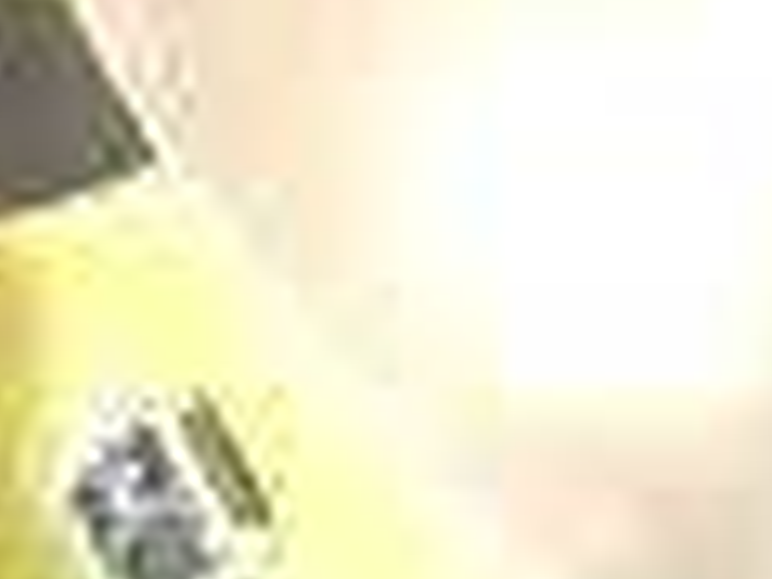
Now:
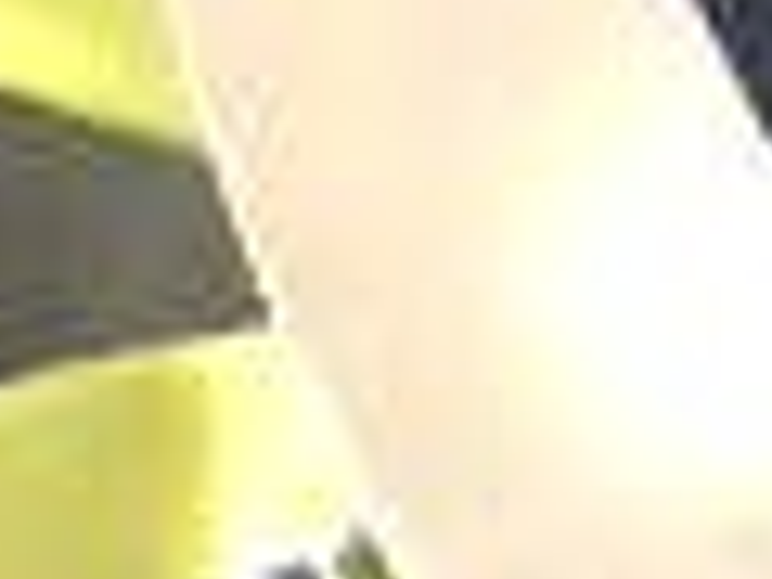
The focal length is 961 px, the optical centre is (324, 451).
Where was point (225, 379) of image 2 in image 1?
[45, 255]
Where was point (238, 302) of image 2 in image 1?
[55, 181]
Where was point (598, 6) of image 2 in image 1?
out of view
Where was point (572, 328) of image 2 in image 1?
out of view
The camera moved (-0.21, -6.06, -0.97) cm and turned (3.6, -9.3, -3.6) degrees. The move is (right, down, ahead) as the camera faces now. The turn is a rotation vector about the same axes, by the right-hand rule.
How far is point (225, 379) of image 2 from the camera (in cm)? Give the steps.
Match in image 1: (45, 255)
Lens distortion: too large to triangulate
Depth by eye ≈ 74.4 cm
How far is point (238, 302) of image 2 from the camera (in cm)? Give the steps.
Match in image 1: (55, 181)
Lens distortion: too large to triangulate
Depth by eye ≈ 153.4 cm
